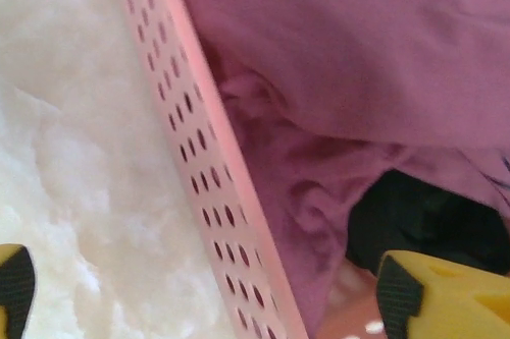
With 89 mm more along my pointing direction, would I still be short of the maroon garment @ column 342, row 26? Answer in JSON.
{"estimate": false}
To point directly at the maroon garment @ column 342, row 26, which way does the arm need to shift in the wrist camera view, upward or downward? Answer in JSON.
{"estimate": "up"}
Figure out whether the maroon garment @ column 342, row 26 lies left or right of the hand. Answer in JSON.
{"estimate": "right"}
